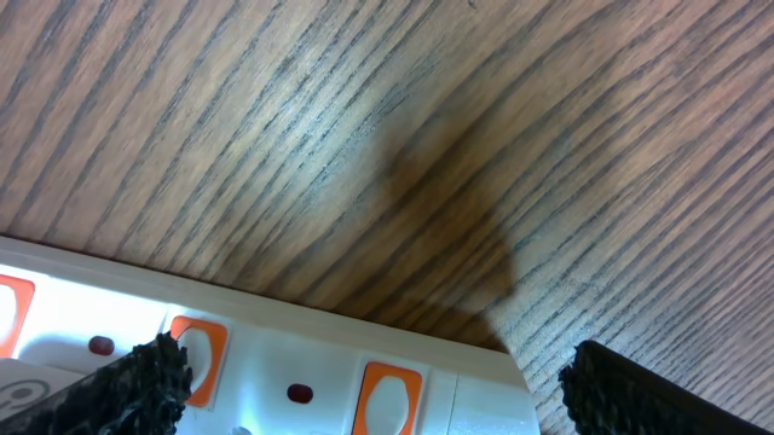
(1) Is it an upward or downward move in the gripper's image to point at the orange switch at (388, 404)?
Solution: down
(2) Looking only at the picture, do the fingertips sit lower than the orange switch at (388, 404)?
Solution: no
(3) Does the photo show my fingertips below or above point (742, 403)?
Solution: above
